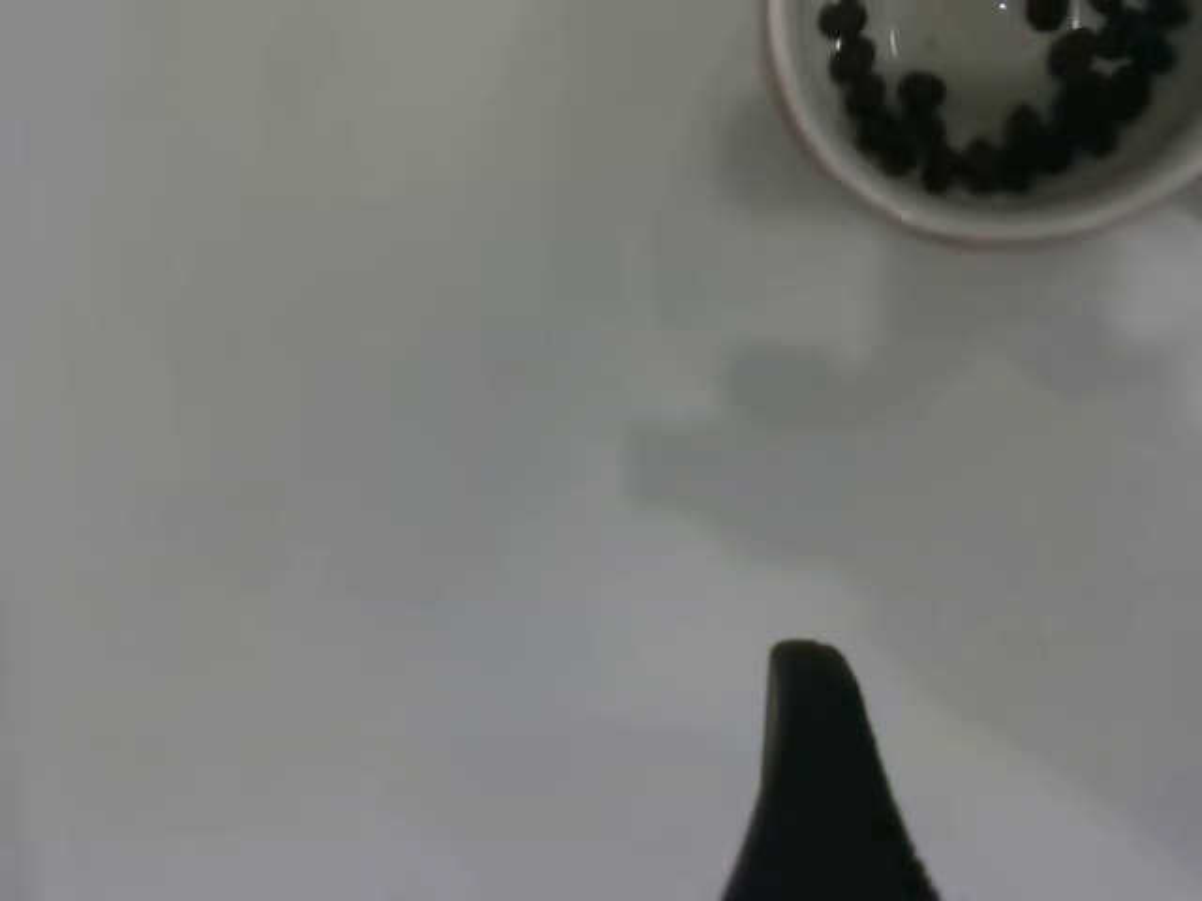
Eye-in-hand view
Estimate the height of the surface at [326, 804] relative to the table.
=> Roughly 0.0 cm.
